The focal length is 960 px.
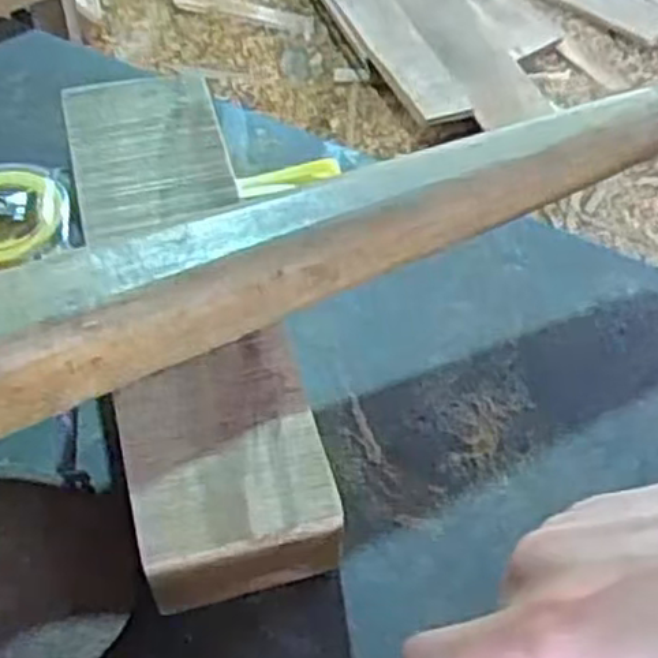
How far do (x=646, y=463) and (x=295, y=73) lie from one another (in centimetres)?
154.6

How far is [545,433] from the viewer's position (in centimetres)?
37.1

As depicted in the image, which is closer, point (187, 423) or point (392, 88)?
point (187, 423)

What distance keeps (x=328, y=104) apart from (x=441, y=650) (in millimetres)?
1579

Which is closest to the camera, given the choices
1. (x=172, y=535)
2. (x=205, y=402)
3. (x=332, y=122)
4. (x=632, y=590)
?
(x=632, y=590)

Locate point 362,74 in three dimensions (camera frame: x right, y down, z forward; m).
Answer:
(0.060, -0.464, 1.777)

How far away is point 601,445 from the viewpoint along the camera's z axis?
36.8cm

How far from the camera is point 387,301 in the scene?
412 mm

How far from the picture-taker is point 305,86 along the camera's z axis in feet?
5.852

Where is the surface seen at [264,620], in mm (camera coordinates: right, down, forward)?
(-22, 99, 320)

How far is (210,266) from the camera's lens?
0.316 m

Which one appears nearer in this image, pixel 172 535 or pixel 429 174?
pixel 172 535

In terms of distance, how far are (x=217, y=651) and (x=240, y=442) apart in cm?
7.0

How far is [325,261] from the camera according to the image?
1.091 feet

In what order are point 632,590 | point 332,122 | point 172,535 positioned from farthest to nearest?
point 332,122, point 172,535, point 632,590

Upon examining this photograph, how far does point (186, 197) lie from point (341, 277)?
88 millimetres

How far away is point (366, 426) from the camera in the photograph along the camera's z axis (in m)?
0.371

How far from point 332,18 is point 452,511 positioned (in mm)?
1666

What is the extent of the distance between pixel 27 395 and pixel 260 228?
95mm

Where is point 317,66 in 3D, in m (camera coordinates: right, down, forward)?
(-0.023, -0.490, 1.816)

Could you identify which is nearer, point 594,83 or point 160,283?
point 160,283

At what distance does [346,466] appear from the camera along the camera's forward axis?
359mm

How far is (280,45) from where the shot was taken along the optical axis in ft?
6.005
